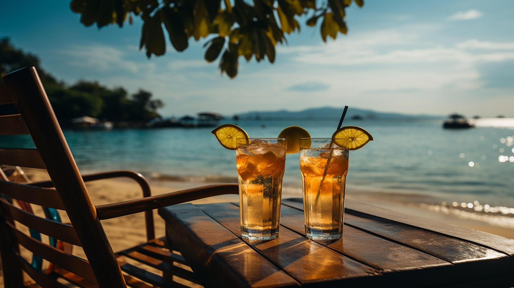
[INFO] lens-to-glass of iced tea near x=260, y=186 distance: 644 mm.
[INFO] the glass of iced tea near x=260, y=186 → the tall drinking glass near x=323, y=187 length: 93 mm.
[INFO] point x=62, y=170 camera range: 563 mm.
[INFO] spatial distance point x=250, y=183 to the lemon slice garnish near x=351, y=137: 166 mm.
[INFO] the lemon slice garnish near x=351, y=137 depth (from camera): 658 mm.
